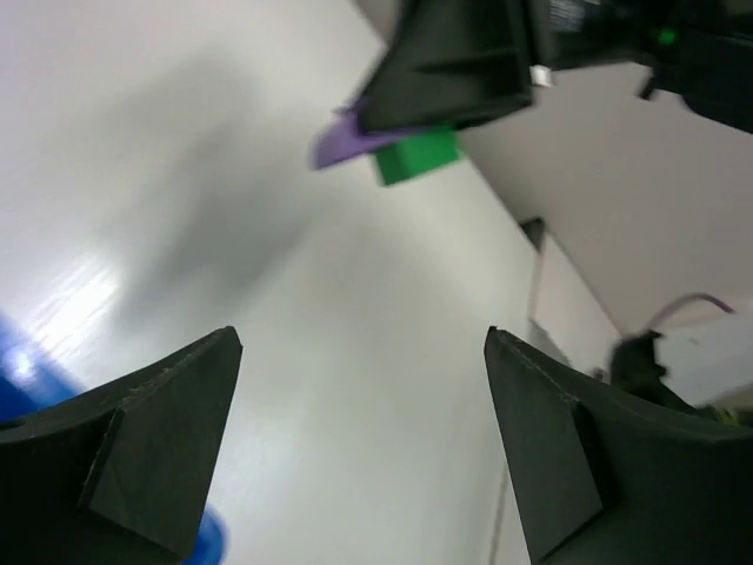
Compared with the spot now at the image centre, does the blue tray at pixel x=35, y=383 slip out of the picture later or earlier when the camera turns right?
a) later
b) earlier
b
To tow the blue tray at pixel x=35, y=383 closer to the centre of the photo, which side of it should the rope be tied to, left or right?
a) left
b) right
b
